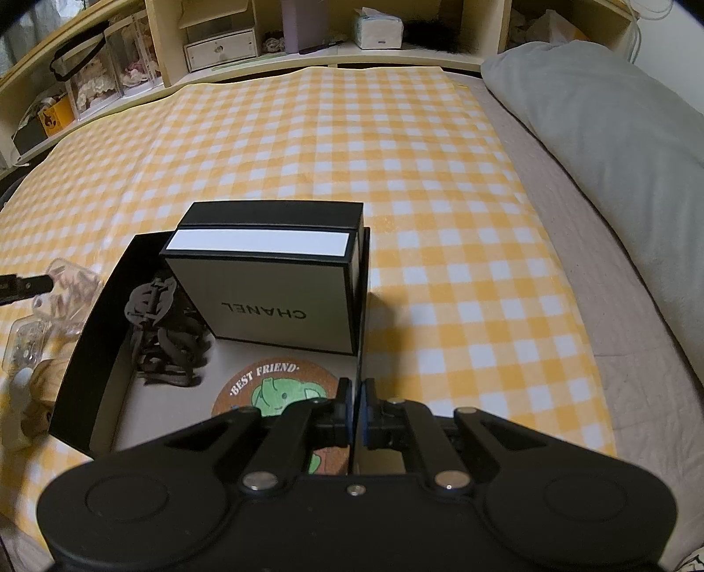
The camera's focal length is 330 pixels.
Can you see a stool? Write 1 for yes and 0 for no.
0
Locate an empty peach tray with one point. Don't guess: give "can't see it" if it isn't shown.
can't see it
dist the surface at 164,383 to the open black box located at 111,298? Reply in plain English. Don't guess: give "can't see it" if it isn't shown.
The segment joining the surface at 164,383 and the open black box located at 111,298 has a length of 77 millimetres.
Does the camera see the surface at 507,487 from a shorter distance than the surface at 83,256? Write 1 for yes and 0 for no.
1
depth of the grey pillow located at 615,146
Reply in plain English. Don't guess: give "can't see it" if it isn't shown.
The distance from the camera to the grey pillow located at 615,146 is 263 millimetres.
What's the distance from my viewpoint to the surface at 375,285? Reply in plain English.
Along the camera's viewing axis, the surface at 375,285 is 259 millimetres out.
